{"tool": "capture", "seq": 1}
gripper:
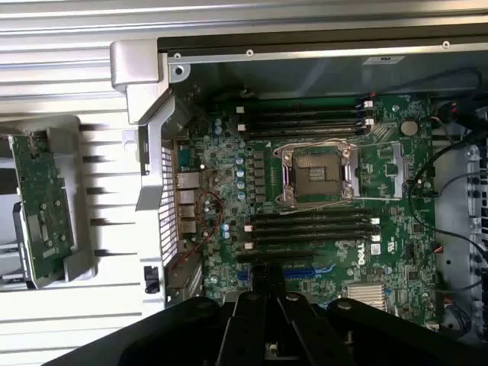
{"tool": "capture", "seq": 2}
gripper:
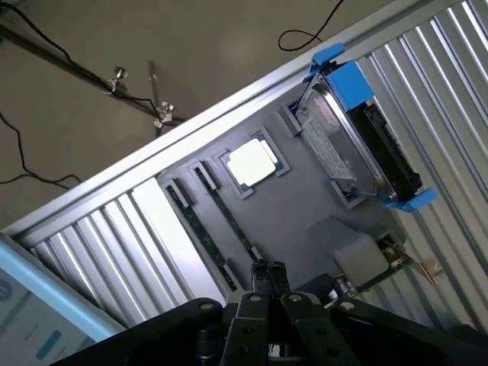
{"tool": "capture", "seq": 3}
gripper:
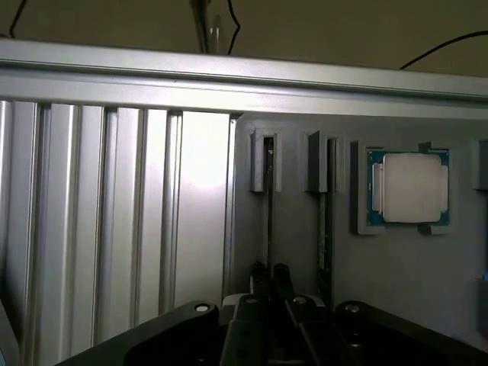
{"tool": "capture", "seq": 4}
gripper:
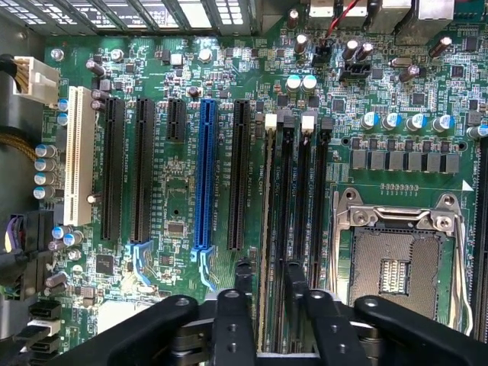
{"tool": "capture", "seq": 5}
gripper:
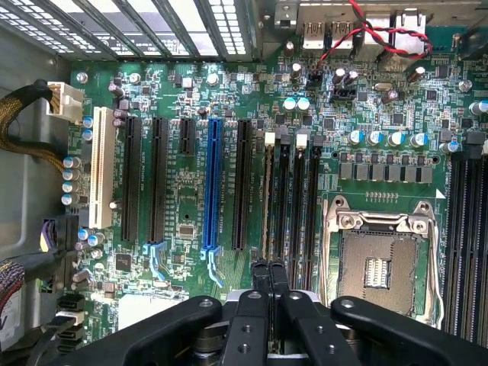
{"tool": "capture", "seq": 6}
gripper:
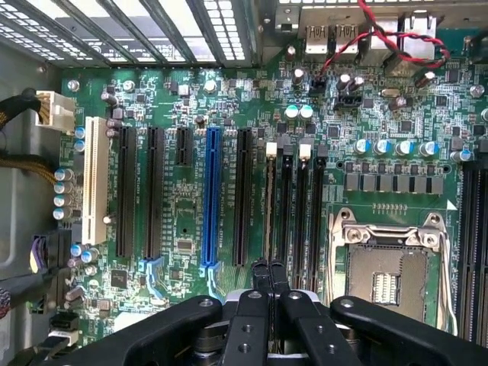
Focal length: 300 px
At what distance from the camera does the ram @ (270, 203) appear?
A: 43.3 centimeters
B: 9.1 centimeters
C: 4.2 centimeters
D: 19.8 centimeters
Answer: D
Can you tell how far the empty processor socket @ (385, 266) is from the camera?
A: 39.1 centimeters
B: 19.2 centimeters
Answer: B
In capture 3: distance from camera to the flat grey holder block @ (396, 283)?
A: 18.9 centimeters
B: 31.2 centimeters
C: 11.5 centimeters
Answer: A
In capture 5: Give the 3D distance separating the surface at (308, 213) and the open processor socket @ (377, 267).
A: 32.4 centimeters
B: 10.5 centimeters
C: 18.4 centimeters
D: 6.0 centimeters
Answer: D
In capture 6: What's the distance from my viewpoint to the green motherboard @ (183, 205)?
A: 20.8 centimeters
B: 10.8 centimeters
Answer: A
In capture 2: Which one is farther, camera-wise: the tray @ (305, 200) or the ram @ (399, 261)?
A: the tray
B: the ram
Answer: A
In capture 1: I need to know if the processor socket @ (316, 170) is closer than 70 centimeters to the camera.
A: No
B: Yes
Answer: B
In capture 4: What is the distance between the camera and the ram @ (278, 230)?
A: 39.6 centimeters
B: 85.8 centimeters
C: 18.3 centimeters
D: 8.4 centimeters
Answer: C
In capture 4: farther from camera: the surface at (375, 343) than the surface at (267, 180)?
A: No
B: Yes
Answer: A
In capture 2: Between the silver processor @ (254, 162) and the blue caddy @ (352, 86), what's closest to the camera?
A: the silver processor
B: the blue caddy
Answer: B
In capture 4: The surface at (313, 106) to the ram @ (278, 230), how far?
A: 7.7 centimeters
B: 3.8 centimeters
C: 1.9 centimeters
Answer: A
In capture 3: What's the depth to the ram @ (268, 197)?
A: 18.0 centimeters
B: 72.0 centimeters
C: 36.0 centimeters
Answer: A
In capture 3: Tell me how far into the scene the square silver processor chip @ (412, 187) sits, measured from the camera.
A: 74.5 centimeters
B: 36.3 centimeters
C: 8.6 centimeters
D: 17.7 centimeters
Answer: D
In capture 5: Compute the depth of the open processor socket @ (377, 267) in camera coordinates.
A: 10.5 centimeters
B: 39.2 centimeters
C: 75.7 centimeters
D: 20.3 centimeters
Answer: D
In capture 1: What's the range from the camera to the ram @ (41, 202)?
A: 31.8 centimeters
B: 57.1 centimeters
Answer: A
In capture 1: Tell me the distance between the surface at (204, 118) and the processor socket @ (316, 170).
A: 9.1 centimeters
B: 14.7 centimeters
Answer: B
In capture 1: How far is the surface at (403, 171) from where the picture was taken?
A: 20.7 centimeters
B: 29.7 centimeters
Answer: B
